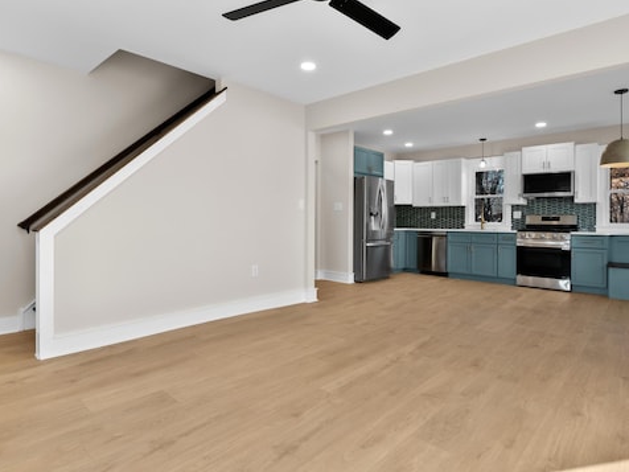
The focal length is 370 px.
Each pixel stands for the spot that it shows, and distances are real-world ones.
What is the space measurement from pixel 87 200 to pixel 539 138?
21.4 ft

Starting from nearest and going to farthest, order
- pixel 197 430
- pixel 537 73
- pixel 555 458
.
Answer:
pixel 555 458 < pixel 197 430 < pixel 537 73

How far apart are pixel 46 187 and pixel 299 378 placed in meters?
3.18

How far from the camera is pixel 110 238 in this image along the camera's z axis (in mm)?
3233

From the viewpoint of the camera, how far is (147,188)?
3455 mm

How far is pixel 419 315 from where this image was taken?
13.3ft

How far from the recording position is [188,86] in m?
4.62

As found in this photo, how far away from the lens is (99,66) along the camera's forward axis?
403 cm

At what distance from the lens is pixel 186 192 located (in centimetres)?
372

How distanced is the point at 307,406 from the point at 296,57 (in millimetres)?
2908

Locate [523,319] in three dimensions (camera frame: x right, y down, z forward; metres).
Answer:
(2.26, 0.89, 3.89)

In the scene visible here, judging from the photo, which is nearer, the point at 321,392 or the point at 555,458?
the point at 555,458

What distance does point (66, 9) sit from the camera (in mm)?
2693

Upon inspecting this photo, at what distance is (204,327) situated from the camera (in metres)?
3.70

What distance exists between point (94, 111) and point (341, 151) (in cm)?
339

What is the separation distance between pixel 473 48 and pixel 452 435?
3.02m

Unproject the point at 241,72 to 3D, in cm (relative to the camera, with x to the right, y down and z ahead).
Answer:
(-75, -169, 379)

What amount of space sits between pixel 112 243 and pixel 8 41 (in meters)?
1.96

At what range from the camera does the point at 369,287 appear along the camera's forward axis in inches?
223

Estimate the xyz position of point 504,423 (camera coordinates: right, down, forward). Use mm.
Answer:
(983, 967, 1890)

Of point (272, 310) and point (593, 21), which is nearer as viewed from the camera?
point (593, 21)

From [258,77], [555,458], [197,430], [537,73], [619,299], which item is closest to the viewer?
[555,458]
